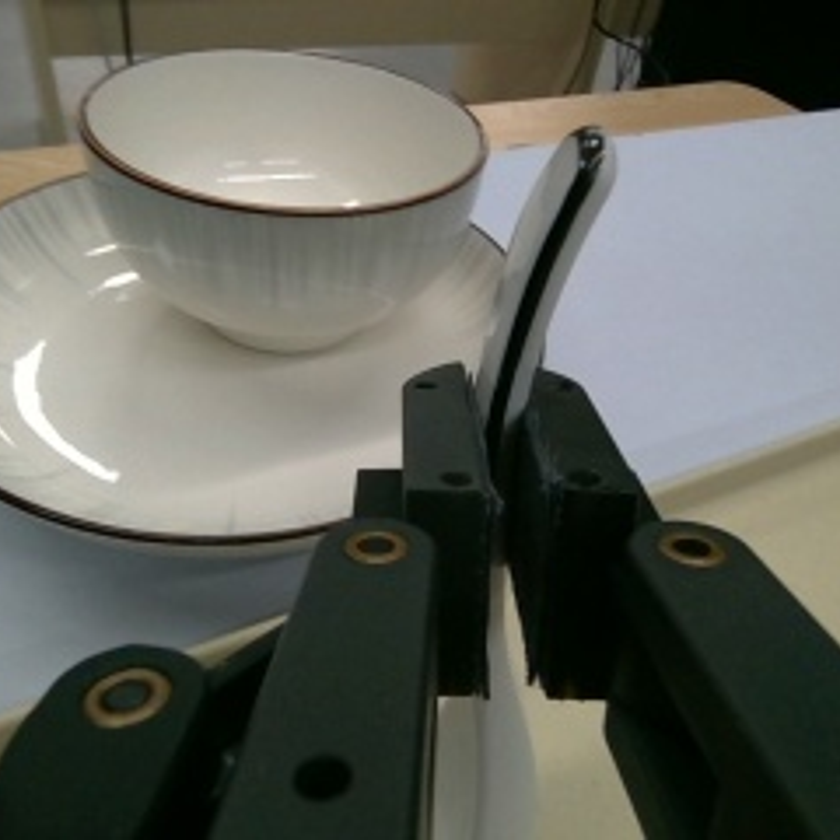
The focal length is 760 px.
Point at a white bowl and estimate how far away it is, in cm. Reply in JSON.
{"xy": [288, 162], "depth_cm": 26.7}
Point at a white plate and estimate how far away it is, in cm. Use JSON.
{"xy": [180, 442], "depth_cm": 21.3}
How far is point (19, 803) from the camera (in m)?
0.05
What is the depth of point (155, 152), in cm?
23.9
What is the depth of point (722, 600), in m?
0.07
